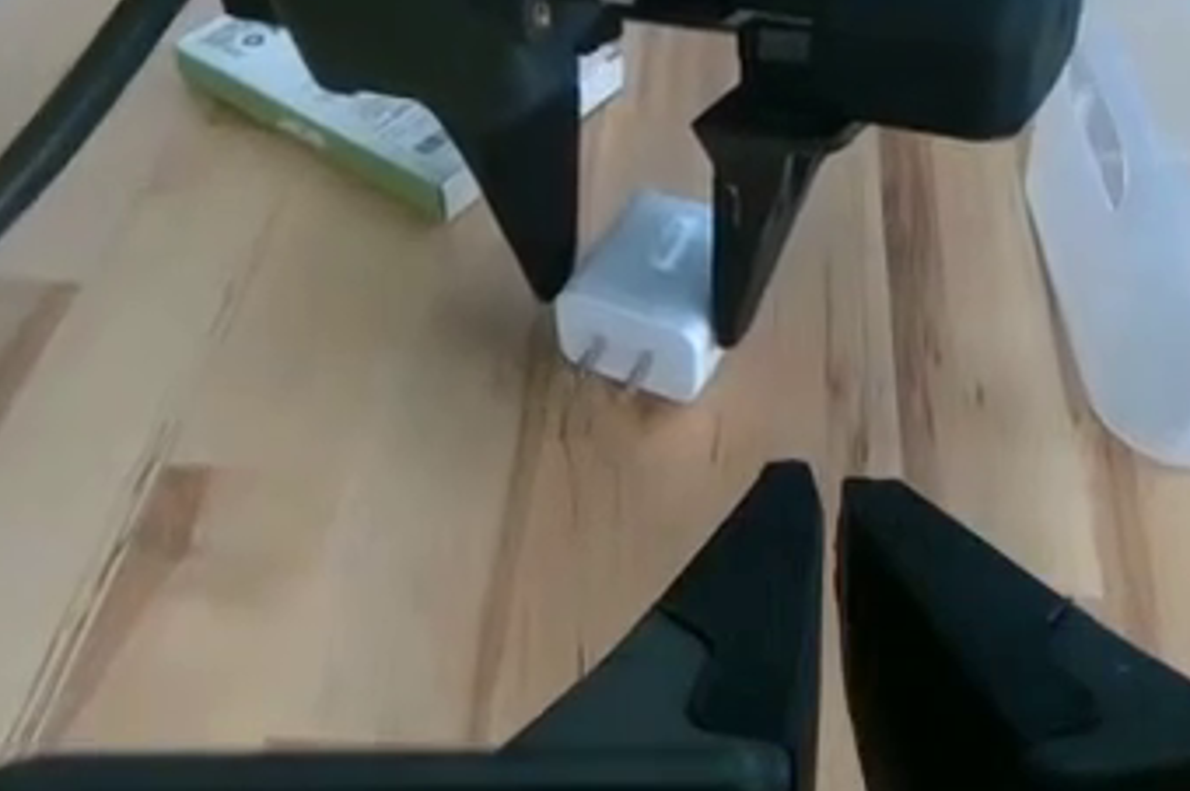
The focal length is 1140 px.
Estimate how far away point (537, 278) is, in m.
0.278
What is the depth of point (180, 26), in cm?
39.5
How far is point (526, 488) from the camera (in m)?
0.269
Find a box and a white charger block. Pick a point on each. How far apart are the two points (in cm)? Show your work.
Box: pixel (372, 131), depth ≈ 33.4 cm
White charger block: pixel (635, 337), depth ≈ 27.7 cm
Gap in the image plane ≈ 10.2 cm
Depth gap = 33.4 − 27.7 = 5.7 cm
Distance = √(gap in the image plane² + depth gap²) = √(10.2² + 5.7²) = 11.7 cm
